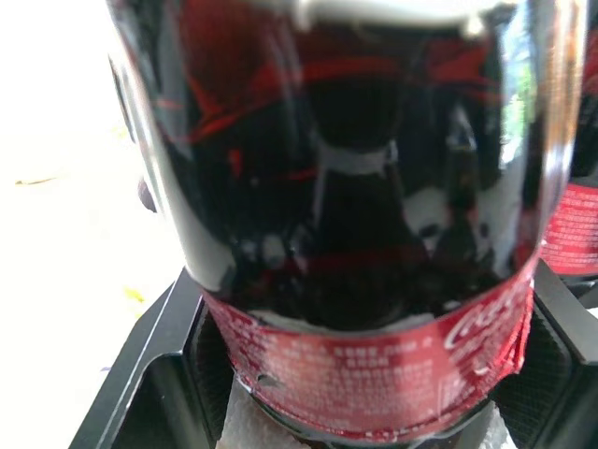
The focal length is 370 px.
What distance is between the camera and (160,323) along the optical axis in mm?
64

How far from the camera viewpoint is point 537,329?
0.062m

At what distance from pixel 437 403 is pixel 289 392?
0.077 ft

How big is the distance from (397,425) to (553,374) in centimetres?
2.6

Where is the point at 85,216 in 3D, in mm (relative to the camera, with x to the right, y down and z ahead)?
(-170, -6, 299)

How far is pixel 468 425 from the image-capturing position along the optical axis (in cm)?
6.5

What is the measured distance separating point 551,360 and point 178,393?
0.061 meters

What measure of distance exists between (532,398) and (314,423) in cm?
3.8

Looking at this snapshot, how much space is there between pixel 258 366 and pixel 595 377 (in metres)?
0.051

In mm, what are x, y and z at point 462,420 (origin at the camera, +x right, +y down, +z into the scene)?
(29, 34, 63)

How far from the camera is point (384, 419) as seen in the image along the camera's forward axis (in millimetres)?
57

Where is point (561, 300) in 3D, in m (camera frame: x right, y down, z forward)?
(0.047, 0.014, 0.064)

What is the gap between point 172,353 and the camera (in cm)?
5.8

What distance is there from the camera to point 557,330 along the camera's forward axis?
60mm

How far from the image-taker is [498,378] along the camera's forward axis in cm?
6.2

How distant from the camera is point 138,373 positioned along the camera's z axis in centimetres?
5.6

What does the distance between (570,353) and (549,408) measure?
0.034 feet

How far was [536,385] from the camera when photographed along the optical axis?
2.42 inches
